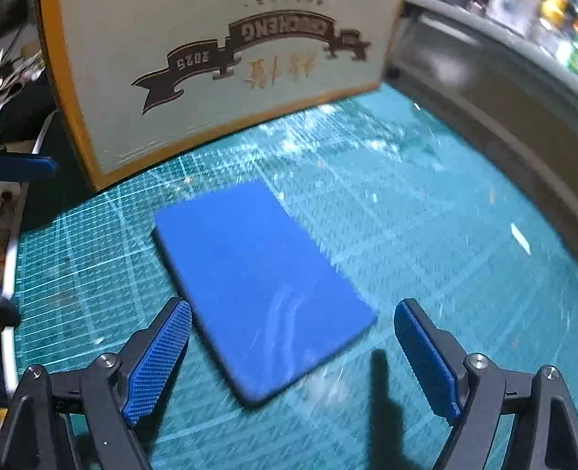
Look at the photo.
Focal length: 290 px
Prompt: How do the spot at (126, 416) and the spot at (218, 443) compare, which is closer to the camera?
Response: the spot at (126, 416)

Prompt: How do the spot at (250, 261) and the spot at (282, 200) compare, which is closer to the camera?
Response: the spot at (250, 261)

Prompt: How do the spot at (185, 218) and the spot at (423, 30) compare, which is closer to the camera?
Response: the spot at (185, 218)

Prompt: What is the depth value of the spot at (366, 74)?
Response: 285 mm

